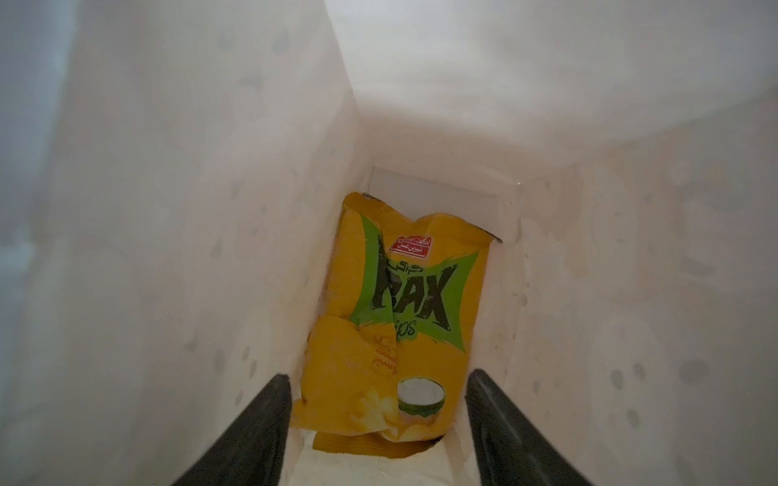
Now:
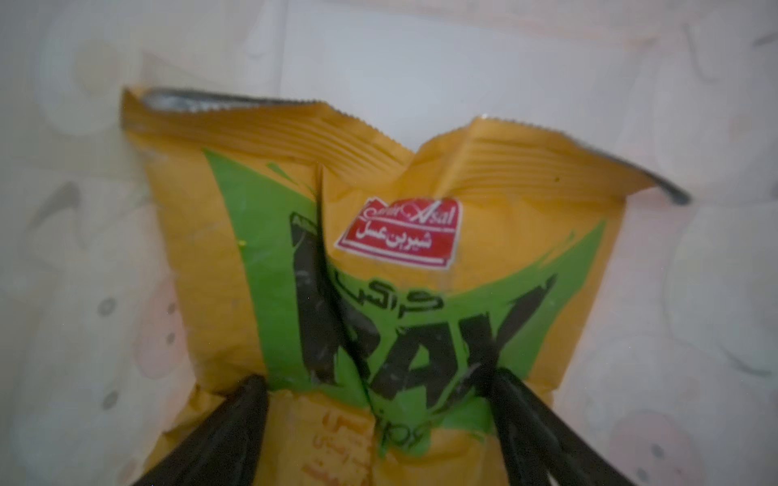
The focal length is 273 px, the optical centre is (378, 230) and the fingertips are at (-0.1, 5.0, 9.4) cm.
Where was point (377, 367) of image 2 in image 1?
[399, 298]
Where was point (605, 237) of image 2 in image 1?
[479, 256]
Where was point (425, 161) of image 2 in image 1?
[419, 224]
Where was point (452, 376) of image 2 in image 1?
[422, 298]
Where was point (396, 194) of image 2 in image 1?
[409, 234]
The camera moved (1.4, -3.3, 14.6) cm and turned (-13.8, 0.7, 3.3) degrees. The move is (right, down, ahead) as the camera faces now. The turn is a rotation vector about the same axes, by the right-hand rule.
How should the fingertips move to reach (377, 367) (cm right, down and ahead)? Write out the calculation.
In image 1: (399, 298)
Lens distortion: small
With the camera's turn undone = (399, 298) rotated by (13.8, -0.7, -3.3) degrees = (397, 230)
Shift in y = 230 - 367 = -137 px
Pixels from centre = 230 - 230 = 0 px
Depth = (focal length * move down - pixels from centre * move ahead) / shift = (273 * (-3.3) - 0 * 14.6) / (-137) = (-900.9 - 0) / (-137) = -900.9 / (-137) = 6.6 cm
Right of the camera ~ 0.0 cm
Down from the camera ~ 3.1 cm
From the fingertips = (right, down, depth) - fingertips = (0.0, 3.1, 6.6) - (-0.1, 5.0, 9.4) = (0.1, -1.9, -2.8) cm
Between the fingers? no
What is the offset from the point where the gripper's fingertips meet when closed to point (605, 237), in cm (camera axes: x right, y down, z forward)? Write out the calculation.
In image 1: (479, 256)
Lens distortion: small
With the camera's turn undone = (479, 256) rotated by (13.8, -0.7, -3.3) degrees = (476, 184)
Shift in x = 476 - 605 = -129 px
Pixels from centre = 476 - 378 = 98 px
Depth = (focal length * move right - pixels from centre * move ahead) / shift = (273 * 1.4 - 98 * 14.6) / (-129) = (382.2 - 1430.8) / (-129) = -1048.6 / (-129) = 8.1 cm
Right of the camera = (x - centre x) * depth / focal length = (605 - 378) * 8.1 / 273 = 6.7 cm
Down from the camera = (y - centre y) * depth / focal length = (237 - 230) * 8.1 / 273 = 0.2 cm
From the fingertips = (right, down, depth) - fingertips = (6.7, 0.2, 8.1) - (-0.1, 5.0, 9.4) = (6.8, -4.8, -1.3) cm
Between the fingers? no
